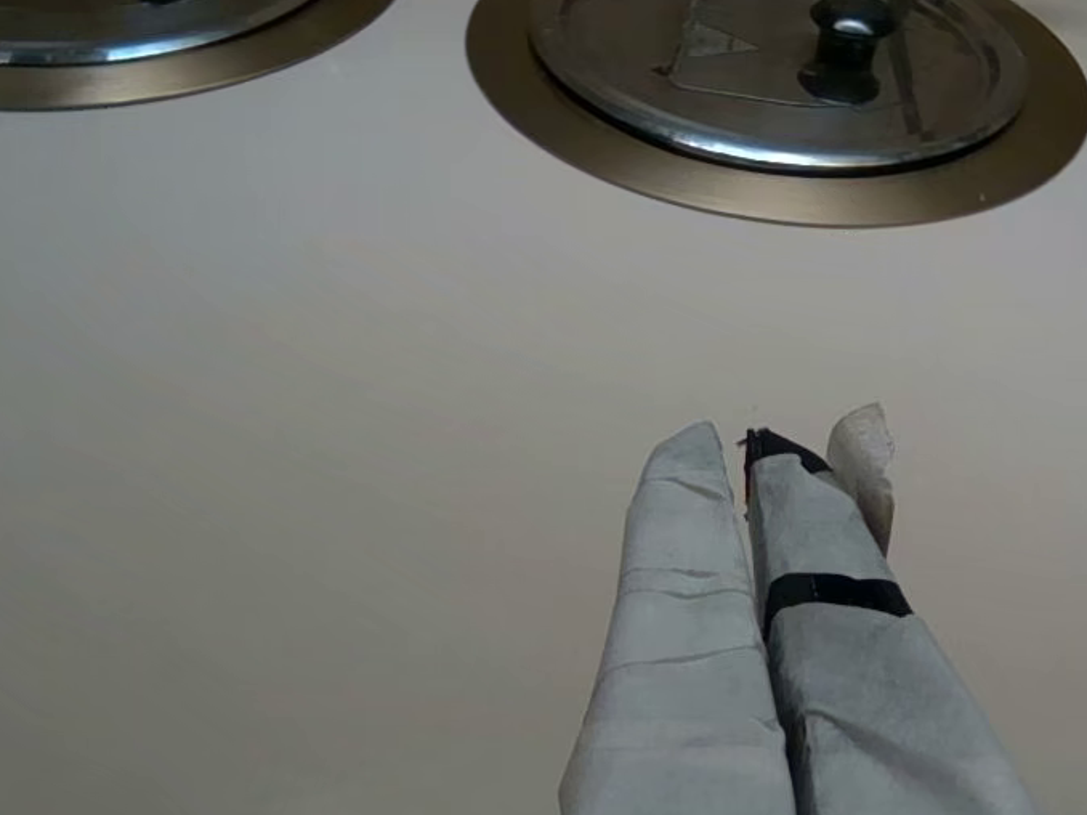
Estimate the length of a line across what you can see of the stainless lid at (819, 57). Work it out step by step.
True size ≈ 22.9 cm
Endpoints: (530, 37), (1024, 72)
Apparent size = √((1024 - 530)² + (72 - 37)²) = 495 px
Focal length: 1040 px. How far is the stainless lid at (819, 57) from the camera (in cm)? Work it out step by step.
Distance from the camera = focal length × true size / apparent size = 1040 × 22.9 / 495 = 48.1 cm
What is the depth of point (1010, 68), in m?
0.479
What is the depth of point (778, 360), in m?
0.345
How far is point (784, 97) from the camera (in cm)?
44.9
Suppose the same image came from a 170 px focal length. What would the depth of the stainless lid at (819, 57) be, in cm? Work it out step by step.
Distance from the camera = focal length × true size / apparent size = 170 × 22.9 / 495 = 7.9 cm
